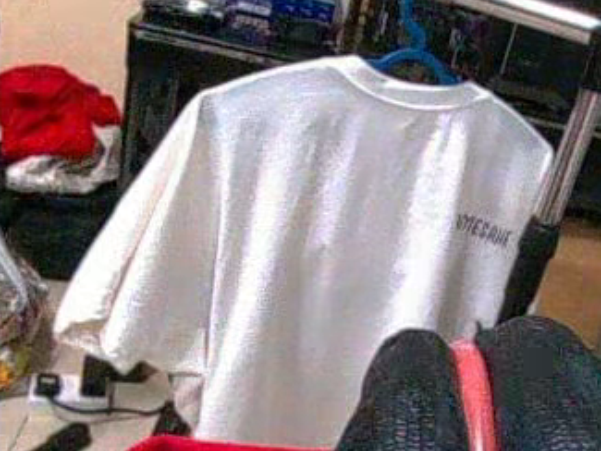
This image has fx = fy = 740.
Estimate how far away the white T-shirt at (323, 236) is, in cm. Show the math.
Real size ≈ 38.1 cm
Opposite edges: (193, 426), (428, 85)
Size in the image = √((428 − 193)² + (426 − 85)²) = 414 px
Distance = focal length × real size / size in the image = 740 × 38.1 / 414 = 68.1 cm
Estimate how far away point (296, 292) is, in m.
0.666
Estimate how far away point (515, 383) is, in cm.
7.7
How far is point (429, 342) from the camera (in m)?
0.081
